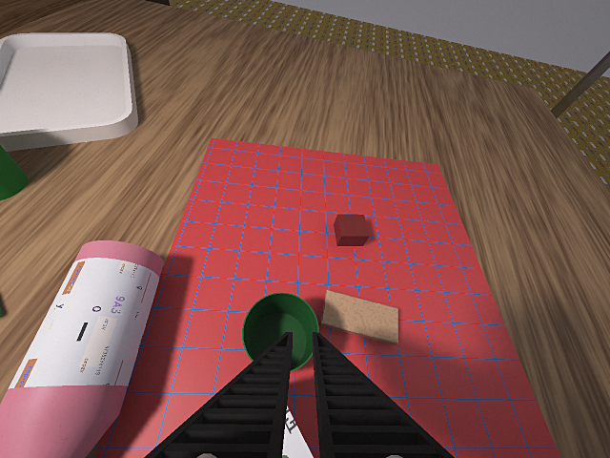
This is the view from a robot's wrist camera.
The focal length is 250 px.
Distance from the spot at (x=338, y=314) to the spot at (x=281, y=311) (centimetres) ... 5.4
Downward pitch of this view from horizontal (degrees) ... 55
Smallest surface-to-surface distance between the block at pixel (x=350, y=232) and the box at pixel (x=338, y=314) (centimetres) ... 5.8
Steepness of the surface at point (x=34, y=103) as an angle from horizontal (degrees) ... 0
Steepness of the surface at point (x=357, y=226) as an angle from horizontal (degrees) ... 0
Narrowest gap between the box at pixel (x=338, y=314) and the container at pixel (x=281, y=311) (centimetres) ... 1.5
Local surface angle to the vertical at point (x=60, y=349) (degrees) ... 85
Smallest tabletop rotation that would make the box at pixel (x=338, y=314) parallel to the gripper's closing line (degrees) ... 12
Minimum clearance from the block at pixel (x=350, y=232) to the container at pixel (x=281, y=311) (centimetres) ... 9.4
